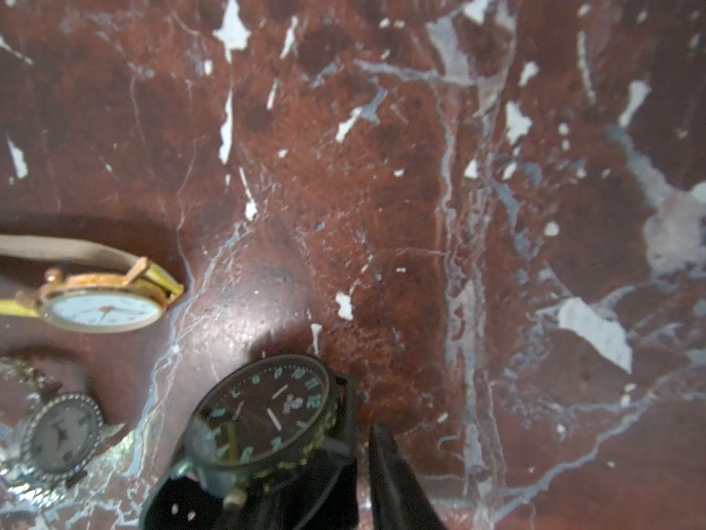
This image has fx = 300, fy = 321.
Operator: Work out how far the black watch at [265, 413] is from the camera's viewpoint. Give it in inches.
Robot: Approximately 3.0 in.
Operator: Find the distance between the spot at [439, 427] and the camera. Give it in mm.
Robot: 102 mm.
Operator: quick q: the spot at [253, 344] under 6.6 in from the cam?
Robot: Yes.
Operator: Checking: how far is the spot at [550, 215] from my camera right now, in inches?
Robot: 3.5 in.
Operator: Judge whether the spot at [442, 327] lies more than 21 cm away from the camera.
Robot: No.
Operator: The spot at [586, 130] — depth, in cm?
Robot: Approximately 8.6 cm.
